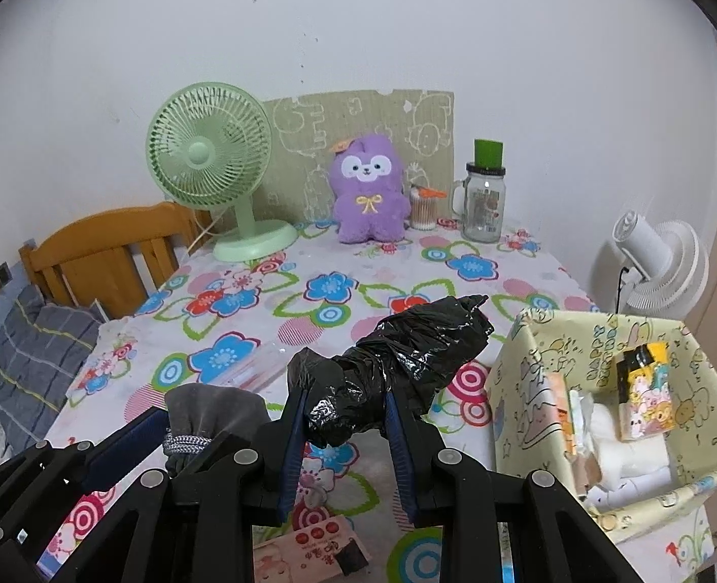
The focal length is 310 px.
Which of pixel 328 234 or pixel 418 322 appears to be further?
pixel 328 234

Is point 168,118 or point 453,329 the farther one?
point 168,118

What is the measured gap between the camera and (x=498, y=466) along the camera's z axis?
17.9 centimetres

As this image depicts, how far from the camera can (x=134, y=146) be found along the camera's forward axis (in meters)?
0.57

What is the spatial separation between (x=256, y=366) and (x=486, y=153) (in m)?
0.48

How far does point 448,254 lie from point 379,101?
342 millimetres

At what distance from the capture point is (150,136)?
379 mm

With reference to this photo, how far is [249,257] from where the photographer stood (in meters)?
0.54

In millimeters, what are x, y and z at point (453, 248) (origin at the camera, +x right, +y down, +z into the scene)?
(167, -78, 528)

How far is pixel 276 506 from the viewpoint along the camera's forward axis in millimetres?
60

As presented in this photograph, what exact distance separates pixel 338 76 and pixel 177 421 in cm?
64.2

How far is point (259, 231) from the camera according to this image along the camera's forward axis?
60.1 cm

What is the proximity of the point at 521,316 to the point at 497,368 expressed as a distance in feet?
0.18

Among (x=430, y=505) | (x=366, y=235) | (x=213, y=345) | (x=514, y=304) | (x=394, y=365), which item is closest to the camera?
(x=430, y=505)

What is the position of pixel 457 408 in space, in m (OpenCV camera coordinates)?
(0.087, 0.100, 0.249)

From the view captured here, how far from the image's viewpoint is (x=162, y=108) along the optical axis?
0.36m

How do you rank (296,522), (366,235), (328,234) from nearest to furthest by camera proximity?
(296,522) < (366,235) < (328,234)

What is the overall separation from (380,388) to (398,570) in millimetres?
138

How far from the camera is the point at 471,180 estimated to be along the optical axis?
505mm

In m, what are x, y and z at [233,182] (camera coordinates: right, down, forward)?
(-0.192, -0.173, 0.438)

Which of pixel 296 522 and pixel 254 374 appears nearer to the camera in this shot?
pixel 296 522

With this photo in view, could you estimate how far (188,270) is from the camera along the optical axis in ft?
1.75
